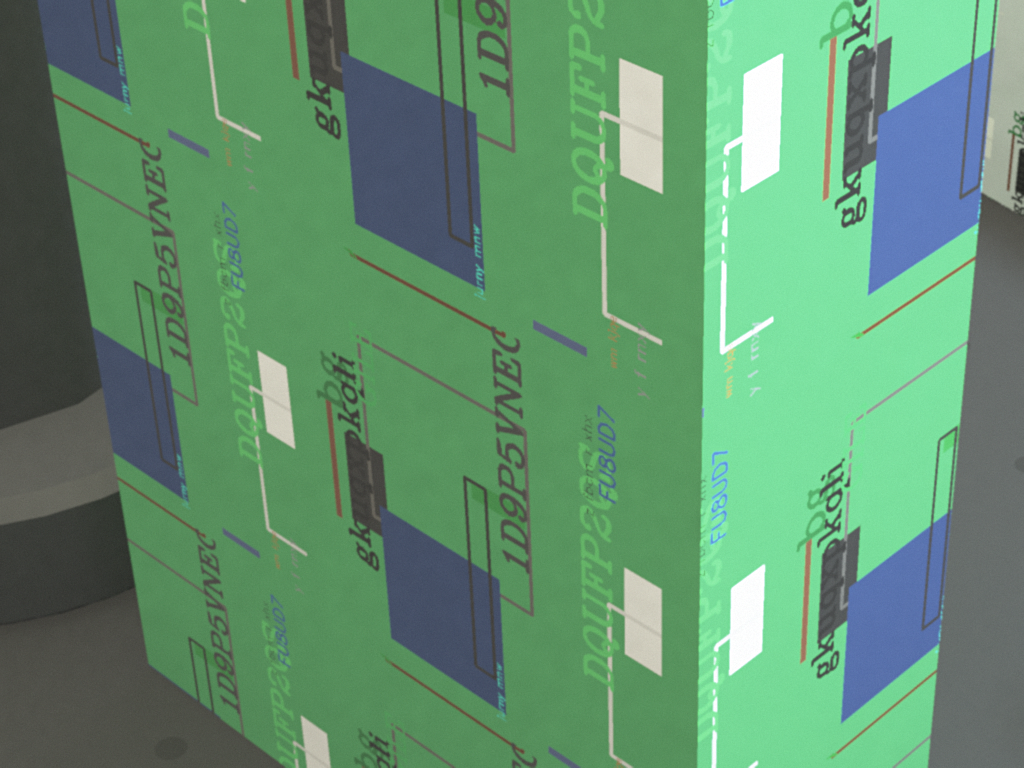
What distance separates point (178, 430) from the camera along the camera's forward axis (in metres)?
0.454

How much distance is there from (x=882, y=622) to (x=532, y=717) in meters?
0.062

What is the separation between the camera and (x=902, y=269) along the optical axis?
1.181ft

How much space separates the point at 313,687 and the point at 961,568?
6.20 inches

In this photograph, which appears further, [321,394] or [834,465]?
[321,394]

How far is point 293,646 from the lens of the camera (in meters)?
0.459

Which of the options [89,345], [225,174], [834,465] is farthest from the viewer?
[89,345]

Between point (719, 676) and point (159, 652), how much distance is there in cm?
17.4

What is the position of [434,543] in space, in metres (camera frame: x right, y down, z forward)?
(-0.013, 0.027, 0.404)

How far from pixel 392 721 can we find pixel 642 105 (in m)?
0.167

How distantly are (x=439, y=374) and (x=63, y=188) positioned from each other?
0.158 metres

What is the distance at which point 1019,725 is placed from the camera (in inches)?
19.24

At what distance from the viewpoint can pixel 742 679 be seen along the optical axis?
1.230ft

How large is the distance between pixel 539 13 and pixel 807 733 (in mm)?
142

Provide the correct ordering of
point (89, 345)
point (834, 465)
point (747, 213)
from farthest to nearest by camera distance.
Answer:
point (89, 345)
point (834, 465)
point (747, 213)

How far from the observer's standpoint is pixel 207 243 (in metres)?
0.414

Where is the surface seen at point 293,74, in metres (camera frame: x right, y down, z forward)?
(-0.035, -0.049, 0.372)

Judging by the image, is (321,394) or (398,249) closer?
(398,249)

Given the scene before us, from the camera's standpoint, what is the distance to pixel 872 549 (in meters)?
0.390

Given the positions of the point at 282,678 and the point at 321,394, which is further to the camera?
the point at 282,678

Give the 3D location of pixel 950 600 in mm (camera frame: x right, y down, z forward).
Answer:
(97, 48, 521)

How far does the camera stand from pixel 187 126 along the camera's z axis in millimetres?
402

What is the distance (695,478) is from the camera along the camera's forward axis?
0.343 m
